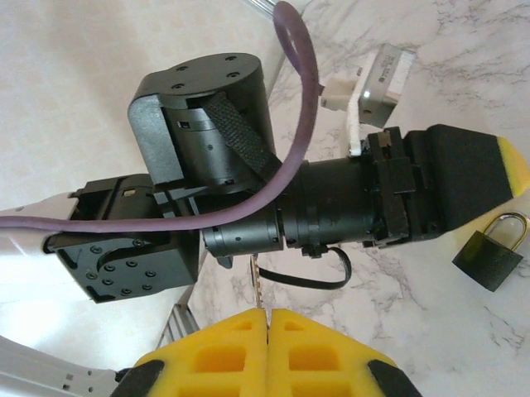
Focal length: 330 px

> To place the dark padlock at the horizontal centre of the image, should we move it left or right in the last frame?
left
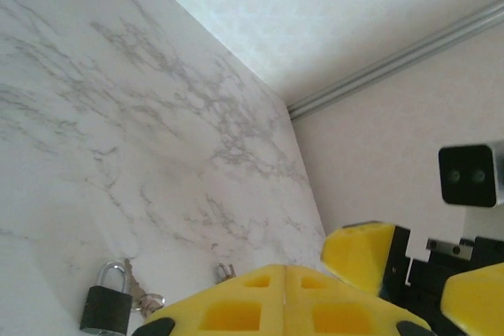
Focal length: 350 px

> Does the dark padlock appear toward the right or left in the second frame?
left
